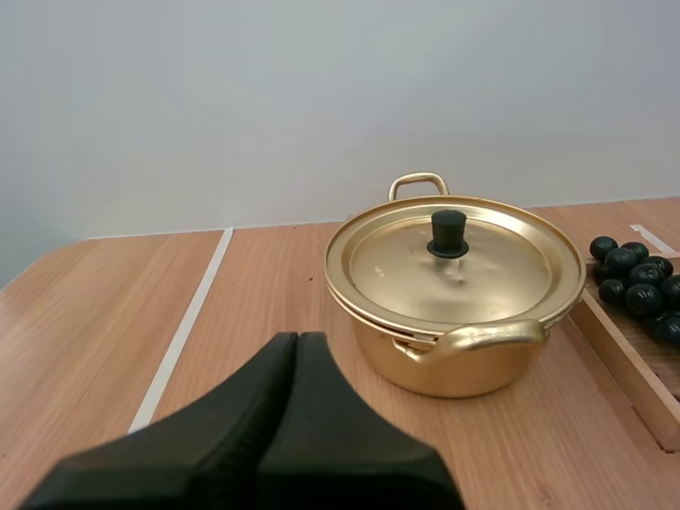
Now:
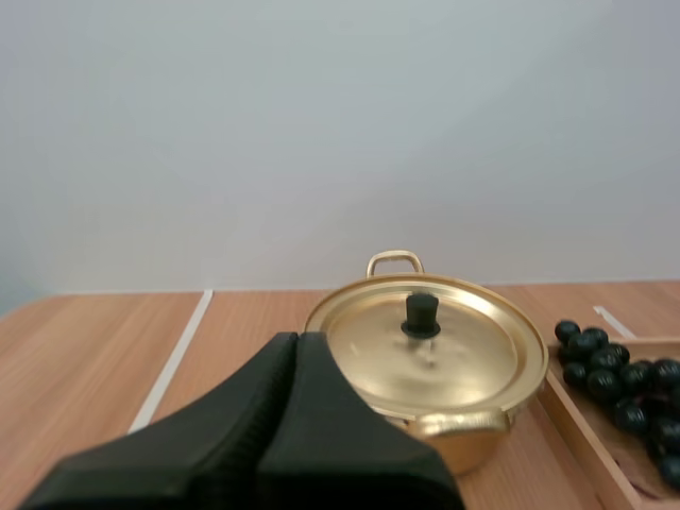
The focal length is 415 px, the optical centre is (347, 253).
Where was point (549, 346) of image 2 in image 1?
[585, 262]
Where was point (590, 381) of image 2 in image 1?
[628, 296]
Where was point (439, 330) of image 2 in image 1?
[467, 249]
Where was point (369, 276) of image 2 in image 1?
[391, 200]
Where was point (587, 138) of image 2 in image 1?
[630, 35]
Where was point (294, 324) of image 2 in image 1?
[316, 256]
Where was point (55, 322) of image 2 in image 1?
[82, 266]
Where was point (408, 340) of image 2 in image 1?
[435, 260]
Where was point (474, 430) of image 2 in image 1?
[508, 341]
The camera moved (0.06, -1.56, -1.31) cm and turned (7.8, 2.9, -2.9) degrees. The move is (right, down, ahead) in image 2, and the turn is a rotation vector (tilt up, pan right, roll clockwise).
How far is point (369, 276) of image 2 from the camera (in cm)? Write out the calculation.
In image 1: (391, 200)
Lens distortion: small
Corrected for the turn = (391, 200) rotated by (-7.8, -2.9, 2.9) degrees = (371, 259)
Disparity in y = 259 − 276 = -17 px
Pixels from centre = 259 − 253 = 6 px
Depth = (focal length × move down − pixels from centre × move ahead) / disparity = (415 × (-1.56) − 6 × (-1.31)) / (-17) = (-647.4 − (-7.86)) / (-17) = -639.54 / (-17) = 37.6 cm
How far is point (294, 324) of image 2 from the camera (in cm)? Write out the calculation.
In image 1: (316, 256)
Lens distortion: small
Corrected for the turn = (316, 256) rotated by (-7.8, -2.9, 2.9) degrees = (293, 311)
Disparity in y = 311 − 324 = -13 px
Pixels from centre = 311 − 253 = 58 px
Depth = (focal length × move down − pixels from centre × move ahead) / disparity = (415 × (-1.56) − 58 × (-1.31)) / (-13) = (-647.4 − (-75.98)) / (-13) = -571.42 / (-13) = 44.0 cm
